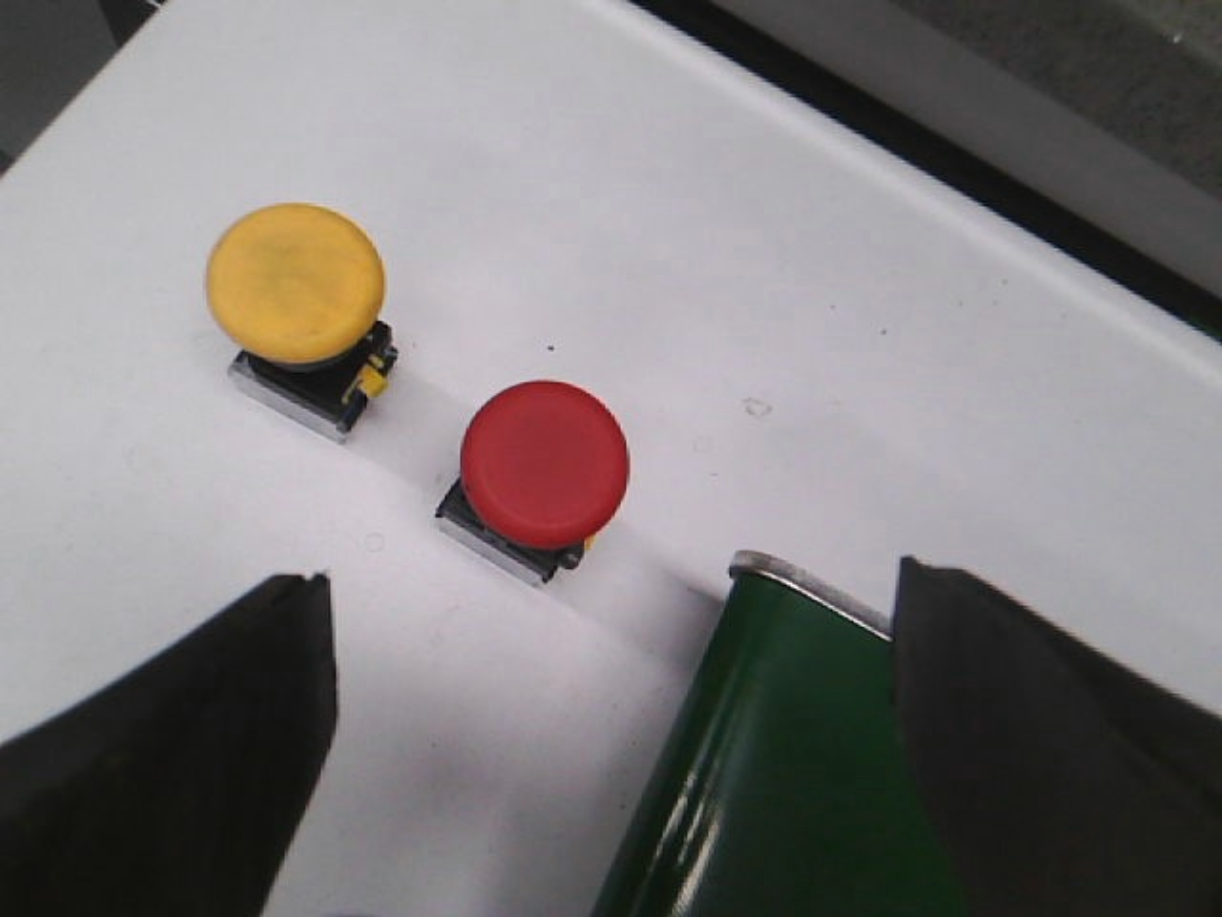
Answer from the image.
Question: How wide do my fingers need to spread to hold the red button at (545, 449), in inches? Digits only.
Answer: 1.5

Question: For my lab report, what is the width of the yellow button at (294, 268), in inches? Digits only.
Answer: 1.5

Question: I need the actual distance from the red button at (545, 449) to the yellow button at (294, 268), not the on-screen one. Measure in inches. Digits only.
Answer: 2.7

